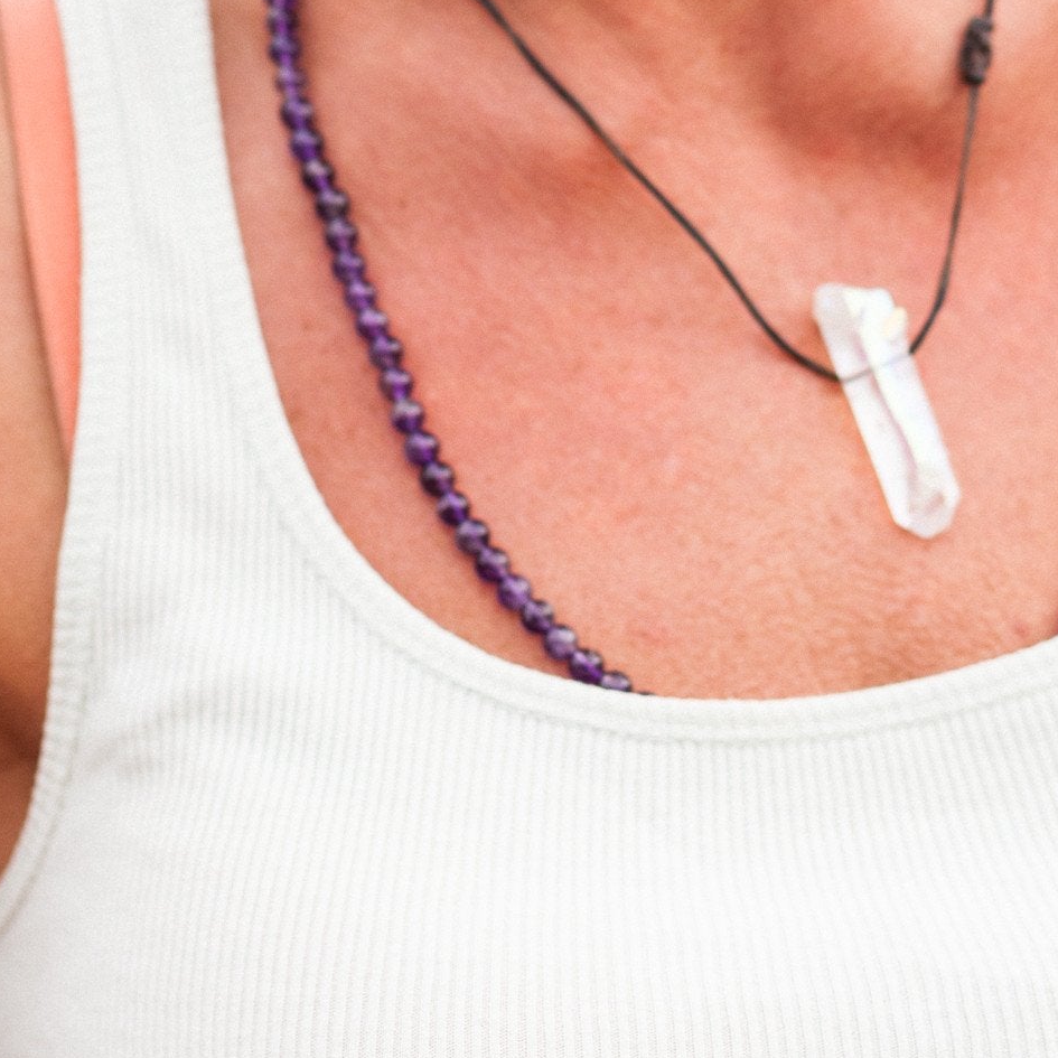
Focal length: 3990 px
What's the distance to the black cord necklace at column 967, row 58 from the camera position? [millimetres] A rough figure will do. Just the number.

795

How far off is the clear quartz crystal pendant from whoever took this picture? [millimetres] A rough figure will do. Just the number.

756

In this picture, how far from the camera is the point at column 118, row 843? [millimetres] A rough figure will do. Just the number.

712

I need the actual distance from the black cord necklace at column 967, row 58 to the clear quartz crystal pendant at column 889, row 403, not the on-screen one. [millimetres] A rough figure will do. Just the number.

82

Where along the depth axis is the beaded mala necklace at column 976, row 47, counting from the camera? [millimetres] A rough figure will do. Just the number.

794

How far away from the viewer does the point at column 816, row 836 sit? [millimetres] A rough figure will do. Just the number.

703

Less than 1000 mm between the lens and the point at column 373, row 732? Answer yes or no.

yes

